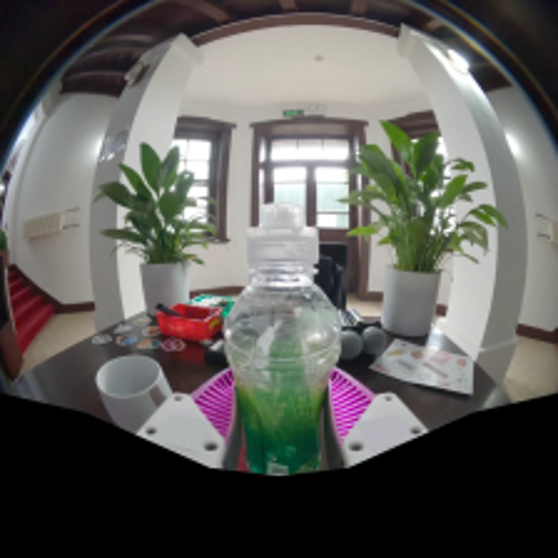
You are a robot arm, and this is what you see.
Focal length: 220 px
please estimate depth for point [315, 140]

~3202 mm.

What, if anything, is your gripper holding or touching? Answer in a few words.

A clear plastic bottle with green liquid

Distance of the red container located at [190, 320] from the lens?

~428 mm.

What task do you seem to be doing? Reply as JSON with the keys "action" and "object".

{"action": "grasping or moving", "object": "plastic bottle"}

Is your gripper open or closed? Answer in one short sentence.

My gripper is partly open, with its fingers on either side of a bottle.

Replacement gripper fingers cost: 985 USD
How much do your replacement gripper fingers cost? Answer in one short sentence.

My replacement gripper fingers cost 985 USD.

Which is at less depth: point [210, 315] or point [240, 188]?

Point [210, 315].

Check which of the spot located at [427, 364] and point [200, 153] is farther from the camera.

Point [200, 153].

